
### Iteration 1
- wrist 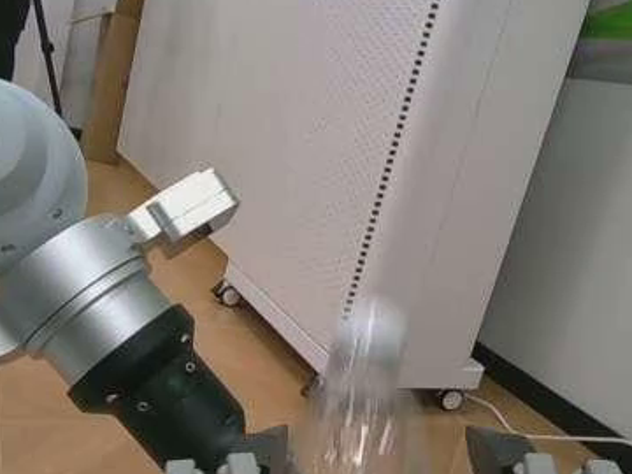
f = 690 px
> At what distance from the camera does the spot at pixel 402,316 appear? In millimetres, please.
1154 millimetres

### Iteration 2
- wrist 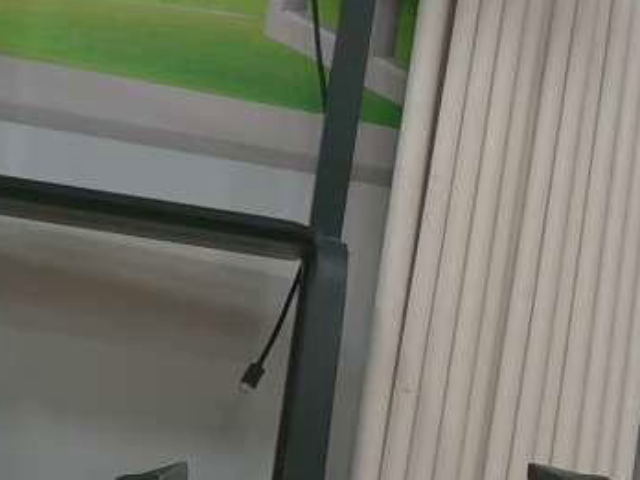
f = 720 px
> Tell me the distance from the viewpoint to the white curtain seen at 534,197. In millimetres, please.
927 millimetres
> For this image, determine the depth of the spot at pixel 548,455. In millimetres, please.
895 millimetres
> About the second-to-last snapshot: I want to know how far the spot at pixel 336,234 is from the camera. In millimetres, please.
1190 millimetres
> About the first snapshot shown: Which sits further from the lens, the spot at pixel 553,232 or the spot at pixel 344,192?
The spot at pixel 553,232
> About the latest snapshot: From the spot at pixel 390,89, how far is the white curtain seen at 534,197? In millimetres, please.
268 millimetres
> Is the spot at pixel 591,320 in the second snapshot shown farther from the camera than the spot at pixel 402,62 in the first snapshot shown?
No
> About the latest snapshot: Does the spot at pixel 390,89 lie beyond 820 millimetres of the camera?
Yes
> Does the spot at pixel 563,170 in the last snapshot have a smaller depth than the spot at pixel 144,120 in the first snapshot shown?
Yes
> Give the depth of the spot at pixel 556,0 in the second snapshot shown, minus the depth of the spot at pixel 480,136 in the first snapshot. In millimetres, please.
-166 millimetres
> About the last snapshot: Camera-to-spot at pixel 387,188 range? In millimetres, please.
1045 millimetres
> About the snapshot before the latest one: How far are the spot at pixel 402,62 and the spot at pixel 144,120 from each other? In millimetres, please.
1724 millimetres
